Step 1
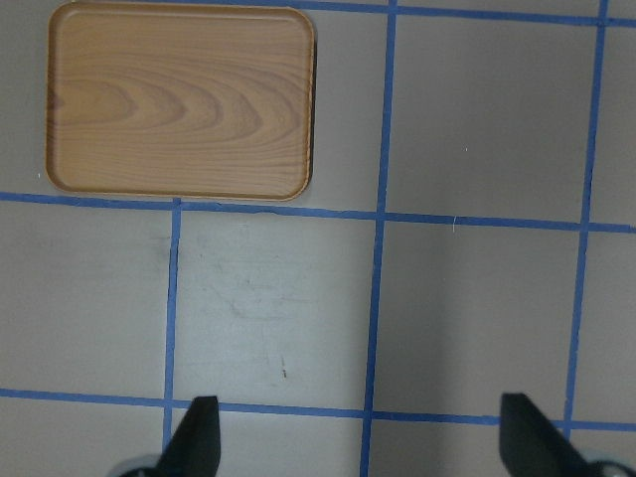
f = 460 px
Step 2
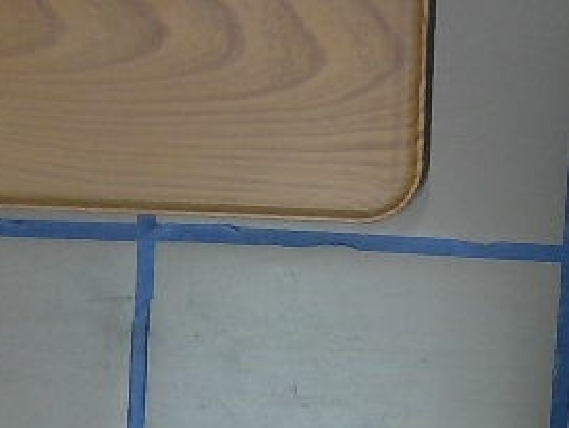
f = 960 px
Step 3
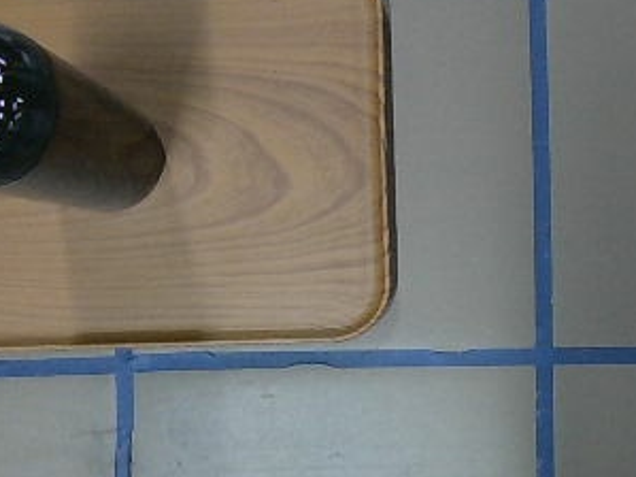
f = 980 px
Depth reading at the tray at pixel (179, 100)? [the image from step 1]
0.535 m.
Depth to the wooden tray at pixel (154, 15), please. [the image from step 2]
0.568 m.
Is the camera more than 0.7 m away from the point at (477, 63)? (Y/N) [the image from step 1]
N.
